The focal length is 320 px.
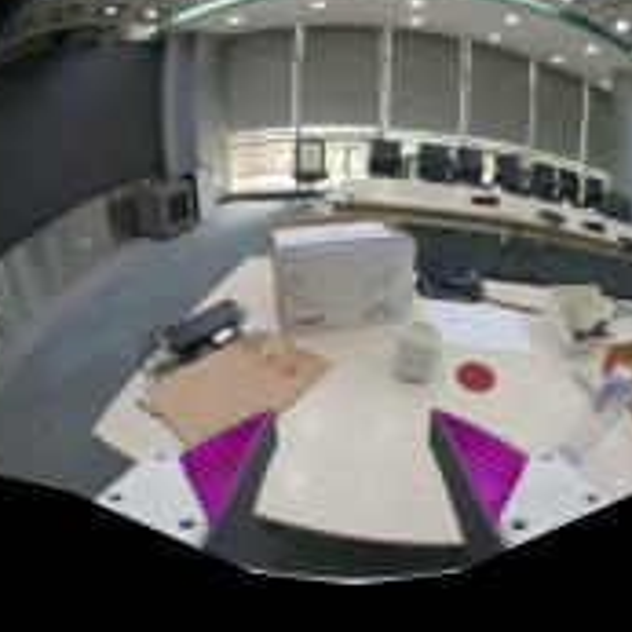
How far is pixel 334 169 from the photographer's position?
195.41 inches

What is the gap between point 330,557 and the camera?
93.9 cm

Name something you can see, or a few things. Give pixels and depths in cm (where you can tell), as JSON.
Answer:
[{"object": "pale table", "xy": [348, 436], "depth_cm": 52.4}, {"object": "brown envelope", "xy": [231, 385], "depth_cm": 63.2}, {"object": "small white cup", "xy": [418, 352], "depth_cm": 57.6}, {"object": "clear bottle", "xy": [611, 410]}, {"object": "white box", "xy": [341, 272], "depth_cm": 67.9}]

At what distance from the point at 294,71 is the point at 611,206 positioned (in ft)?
16.506

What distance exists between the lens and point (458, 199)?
199.8 centimetres

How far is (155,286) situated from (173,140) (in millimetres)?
2406

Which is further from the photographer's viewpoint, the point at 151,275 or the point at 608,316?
the point at 151,275

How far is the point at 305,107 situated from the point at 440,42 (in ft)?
8.598

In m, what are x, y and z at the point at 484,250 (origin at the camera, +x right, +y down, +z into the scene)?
(1.713, -0.665, 2.906)

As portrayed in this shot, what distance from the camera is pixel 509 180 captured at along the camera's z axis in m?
4.225

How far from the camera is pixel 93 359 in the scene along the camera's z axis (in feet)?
6.210

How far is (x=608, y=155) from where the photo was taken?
3663 mm

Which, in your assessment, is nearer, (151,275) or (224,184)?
(151,275)

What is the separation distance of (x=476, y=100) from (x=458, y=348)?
5408mm

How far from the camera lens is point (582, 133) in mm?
3633

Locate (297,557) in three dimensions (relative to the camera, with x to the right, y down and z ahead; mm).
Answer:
(-105, 918, 945)

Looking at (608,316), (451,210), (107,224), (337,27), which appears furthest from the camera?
(337,27)

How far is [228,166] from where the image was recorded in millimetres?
4935
